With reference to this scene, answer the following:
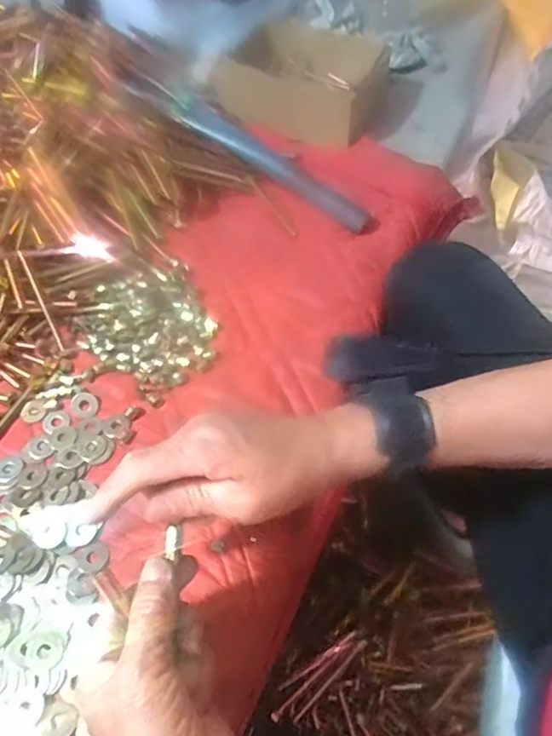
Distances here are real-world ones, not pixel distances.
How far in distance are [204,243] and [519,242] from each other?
80.1 cm

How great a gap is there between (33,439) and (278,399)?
20.1 cm

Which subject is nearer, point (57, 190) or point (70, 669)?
point (70, 669)

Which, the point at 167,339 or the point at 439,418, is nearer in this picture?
the point at 439,418

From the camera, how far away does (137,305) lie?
51.4 cm

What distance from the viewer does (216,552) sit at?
0.380m

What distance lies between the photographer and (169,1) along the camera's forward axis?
2.539 ft

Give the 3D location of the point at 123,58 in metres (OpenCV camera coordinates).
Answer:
(-0.169, -0.342, 0.603)

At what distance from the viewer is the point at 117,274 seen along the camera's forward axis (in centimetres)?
53.7

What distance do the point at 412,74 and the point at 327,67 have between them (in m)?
0.121

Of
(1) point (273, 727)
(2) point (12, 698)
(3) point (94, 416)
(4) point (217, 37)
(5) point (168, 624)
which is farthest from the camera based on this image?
(4) point (217, 37)

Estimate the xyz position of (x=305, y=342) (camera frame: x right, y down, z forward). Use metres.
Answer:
(0.026, -0.022, 0.481)

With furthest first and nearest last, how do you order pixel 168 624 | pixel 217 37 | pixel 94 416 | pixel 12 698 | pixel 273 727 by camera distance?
pixel 217 37 > pixel 273 727 > pixel 94 416 > pixel 12 698 > pixel 168 624

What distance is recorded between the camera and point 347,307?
19.69 inches

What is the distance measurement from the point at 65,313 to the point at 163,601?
0.307m

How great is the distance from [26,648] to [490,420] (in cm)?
32.2

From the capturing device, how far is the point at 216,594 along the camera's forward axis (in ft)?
1.199

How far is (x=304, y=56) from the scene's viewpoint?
733 millimetres

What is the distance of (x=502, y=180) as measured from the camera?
1142 millimetres

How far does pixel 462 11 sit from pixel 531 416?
0.837 meters

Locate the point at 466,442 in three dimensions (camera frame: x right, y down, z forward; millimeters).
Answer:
(115, 45, 330)

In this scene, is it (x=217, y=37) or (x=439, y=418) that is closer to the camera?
(x=439, y=418)

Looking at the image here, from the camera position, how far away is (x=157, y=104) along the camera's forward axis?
22.55 inches
